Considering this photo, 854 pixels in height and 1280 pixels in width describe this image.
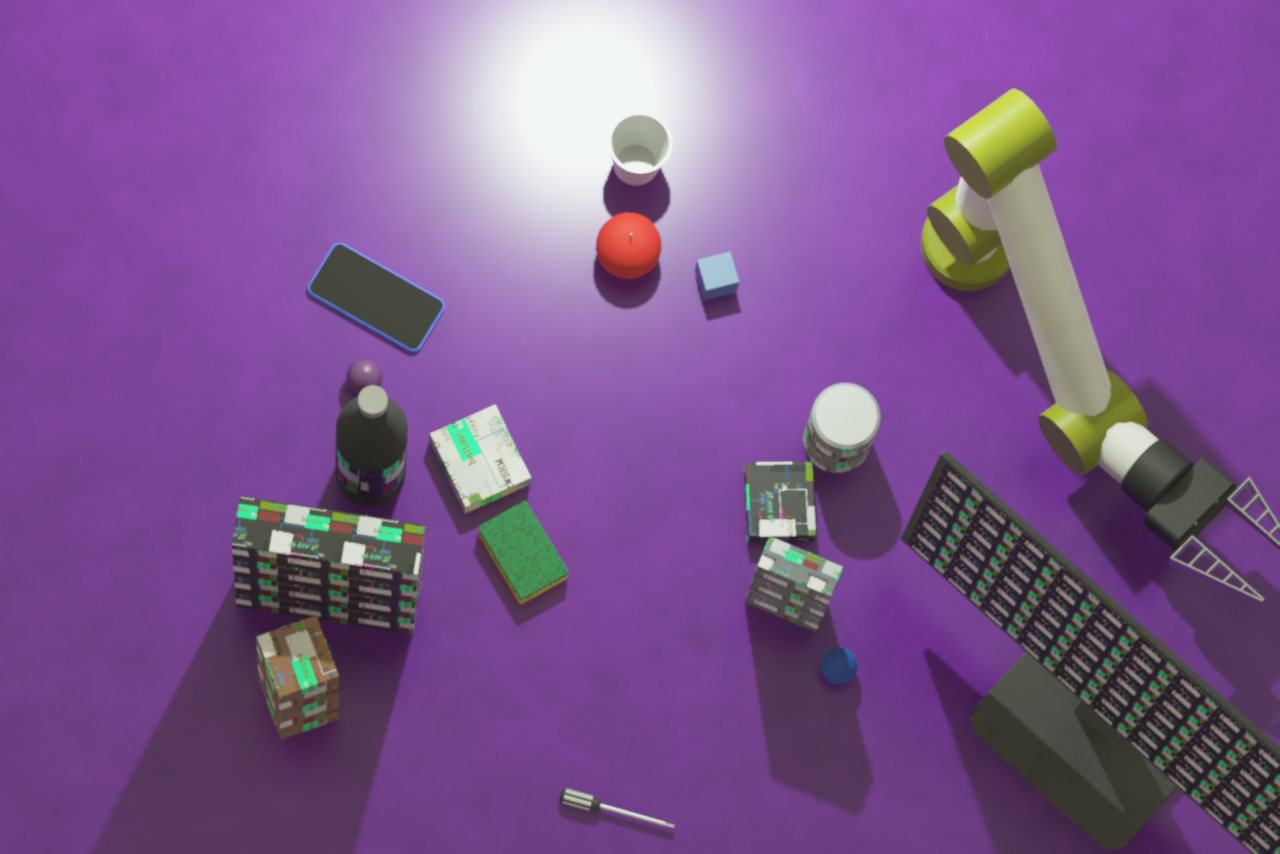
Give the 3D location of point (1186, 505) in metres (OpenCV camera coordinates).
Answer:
(0.585, 0.084, 5.211)

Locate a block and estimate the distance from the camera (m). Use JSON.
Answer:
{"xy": [716, 275], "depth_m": 5.346}

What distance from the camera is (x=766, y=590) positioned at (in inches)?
205.04

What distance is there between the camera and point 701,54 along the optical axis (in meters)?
5.454

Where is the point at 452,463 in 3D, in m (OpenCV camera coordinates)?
(-0.204, 0.040, 5.282)

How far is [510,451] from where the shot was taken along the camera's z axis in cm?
529.0

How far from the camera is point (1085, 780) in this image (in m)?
5.253

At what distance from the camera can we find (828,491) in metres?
5.330

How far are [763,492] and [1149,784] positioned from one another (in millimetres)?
523

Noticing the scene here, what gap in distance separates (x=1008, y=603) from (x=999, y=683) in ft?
0.649

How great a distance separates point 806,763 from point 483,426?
1.663 ft

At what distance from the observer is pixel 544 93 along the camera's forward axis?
5430 millimetres

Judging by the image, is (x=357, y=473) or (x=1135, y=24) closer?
(x=357, y=473)

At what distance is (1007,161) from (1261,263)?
49.3cm

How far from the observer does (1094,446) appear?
5229 millimetres

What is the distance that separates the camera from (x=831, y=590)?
5128 mm
